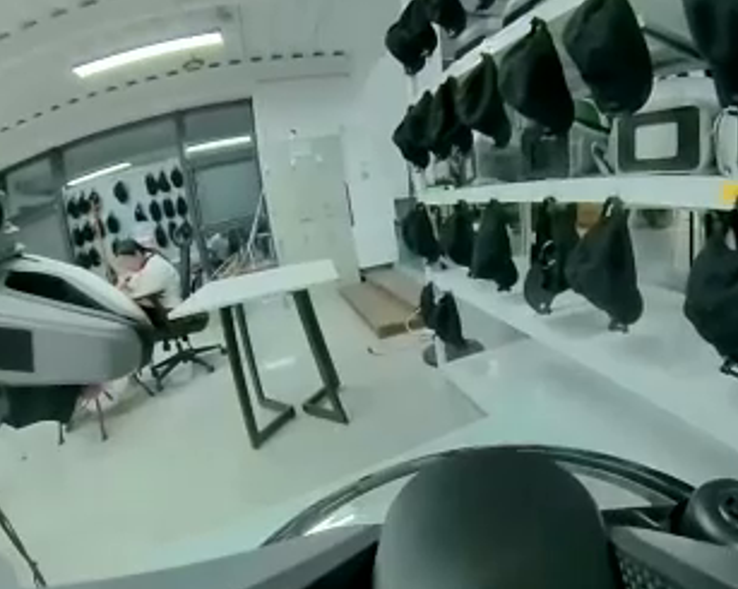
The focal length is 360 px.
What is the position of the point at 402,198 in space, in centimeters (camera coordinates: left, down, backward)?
(-38.4, -120.2, -457.9)

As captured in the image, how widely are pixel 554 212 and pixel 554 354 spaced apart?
1137mm

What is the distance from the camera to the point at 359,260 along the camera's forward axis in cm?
457.7

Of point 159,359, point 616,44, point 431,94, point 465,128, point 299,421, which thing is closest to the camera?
point 616,44

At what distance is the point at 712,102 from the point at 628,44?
10.16 inches

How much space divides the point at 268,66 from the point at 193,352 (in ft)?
11.004

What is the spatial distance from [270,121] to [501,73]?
418.3 cm

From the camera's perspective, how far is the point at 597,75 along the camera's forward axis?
0.520 m

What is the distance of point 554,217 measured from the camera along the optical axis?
0.769 m

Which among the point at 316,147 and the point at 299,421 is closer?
the point at 299,421

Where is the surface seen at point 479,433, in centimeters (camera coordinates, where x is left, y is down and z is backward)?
(-16.4, 21.8, -52.0)

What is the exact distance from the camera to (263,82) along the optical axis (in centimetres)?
428.6

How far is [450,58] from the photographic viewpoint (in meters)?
1.393

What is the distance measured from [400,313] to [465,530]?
299.7 cm

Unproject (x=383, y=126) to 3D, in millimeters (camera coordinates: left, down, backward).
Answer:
(-98, -2077, -4476)

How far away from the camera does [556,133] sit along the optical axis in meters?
0.741

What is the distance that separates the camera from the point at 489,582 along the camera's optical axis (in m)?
0.066

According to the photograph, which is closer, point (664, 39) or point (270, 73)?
point (664, 39)

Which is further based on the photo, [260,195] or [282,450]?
[260,195]

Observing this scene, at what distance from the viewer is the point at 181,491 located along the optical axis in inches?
62.23

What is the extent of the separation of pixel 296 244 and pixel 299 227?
194mm

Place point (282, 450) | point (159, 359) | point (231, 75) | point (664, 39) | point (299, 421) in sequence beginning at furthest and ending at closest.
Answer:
point (231, 75) > point (159, 359) > point (299, 421) > point (282, 450) > point (664, 39)

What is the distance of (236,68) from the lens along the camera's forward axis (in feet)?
13.903
